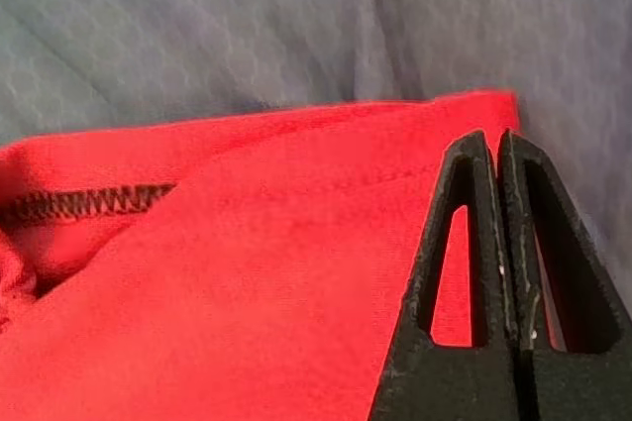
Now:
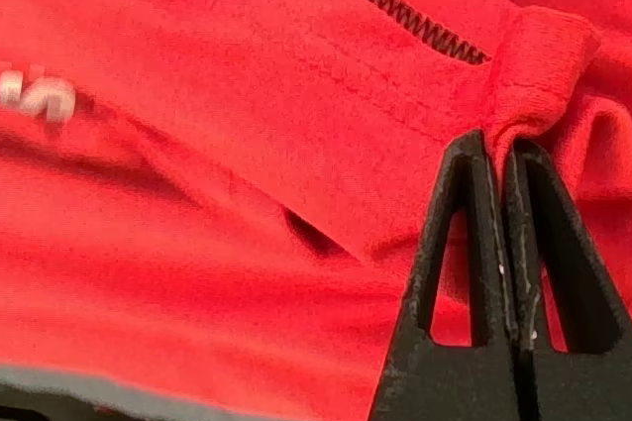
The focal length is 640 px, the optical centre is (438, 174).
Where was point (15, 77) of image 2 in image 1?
out of view
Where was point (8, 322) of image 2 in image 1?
out of view
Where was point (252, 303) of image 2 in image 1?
out of view
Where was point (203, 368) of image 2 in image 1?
out of view
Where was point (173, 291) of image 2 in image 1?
out of view
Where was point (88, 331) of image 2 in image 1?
out of view
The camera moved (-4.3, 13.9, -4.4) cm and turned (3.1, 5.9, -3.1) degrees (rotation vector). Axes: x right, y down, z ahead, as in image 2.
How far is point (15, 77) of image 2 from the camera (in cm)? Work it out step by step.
In image 1: out of view, so can't triangulate
Depth by eye ≈ 18.6 cm
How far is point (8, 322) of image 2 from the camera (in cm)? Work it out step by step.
In image 1: out of view, so can't triangulate
Depth by eye ≈ 19.7 cm
